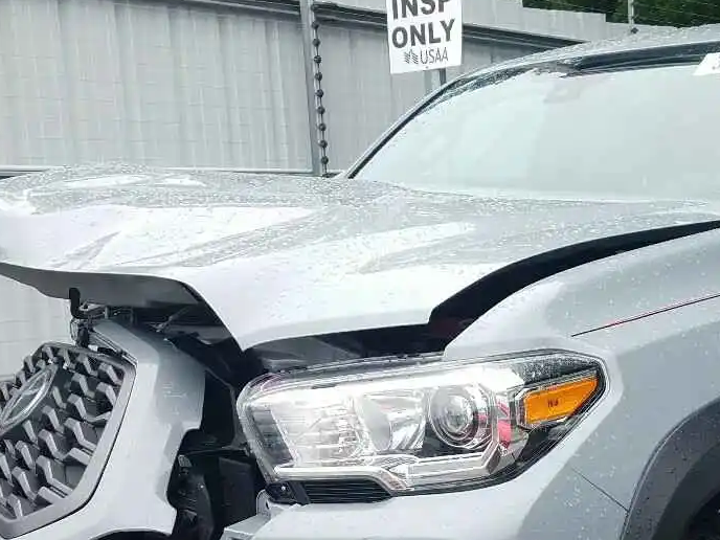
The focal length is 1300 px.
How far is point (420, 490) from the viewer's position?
6.60 feet

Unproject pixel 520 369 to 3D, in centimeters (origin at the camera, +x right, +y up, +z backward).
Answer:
(26, -16, -205)

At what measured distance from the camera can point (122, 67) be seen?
26.1ft

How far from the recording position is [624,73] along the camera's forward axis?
3.58 m

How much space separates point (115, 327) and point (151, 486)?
0.38 metres

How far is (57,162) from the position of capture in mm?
7713

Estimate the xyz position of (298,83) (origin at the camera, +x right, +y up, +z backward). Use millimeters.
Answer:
(-386, 1213, -8700)

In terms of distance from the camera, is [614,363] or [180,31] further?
[180,31]

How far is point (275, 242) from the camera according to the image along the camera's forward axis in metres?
2.33

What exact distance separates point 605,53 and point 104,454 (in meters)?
2.09

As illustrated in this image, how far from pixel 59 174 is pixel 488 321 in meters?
1.35

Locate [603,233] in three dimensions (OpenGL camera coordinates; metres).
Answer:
(0.45, 0.07, -2.40)

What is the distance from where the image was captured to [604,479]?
2040 mm

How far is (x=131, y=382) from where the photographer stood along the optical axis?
2.33 meters

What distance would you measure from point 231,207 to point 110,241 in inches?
11.0

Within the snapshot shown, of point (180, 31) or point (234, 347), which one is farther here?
point (180, 31)

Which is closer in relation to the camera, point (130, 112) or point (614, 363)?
point (614, 363)

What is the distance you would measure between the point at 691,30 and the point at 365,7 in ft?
17.7

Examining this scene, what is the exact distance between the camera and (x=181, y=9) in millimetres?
8195

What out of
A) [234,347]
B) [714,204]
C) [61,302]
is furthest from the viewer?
[61,302]

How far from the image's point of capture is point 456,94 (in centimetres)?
419

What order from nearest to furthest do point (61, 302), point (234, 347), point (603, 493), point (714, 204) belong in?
point (603, 493) → point (234, 347) → point (714, 204) → point (61, 302)

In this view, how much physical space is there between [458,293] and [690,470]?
1.63 feet
